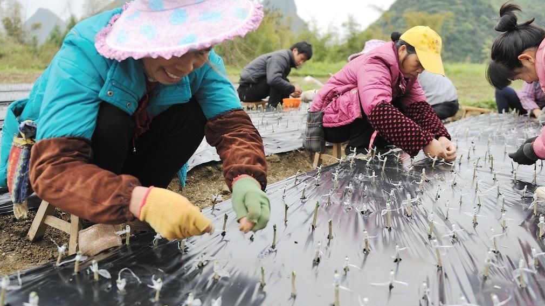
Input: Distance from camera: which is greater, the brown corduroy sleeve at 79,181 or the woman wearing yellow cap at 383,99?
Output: The woman wearing yellow cap.
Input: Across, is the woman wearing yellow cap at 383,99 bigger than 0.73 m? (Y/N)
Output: N.
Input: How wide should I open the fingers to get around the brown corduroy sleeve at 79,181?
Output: ~0.145 m.
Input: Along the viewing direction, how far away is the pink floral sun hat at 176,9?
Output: ~1.150 m.
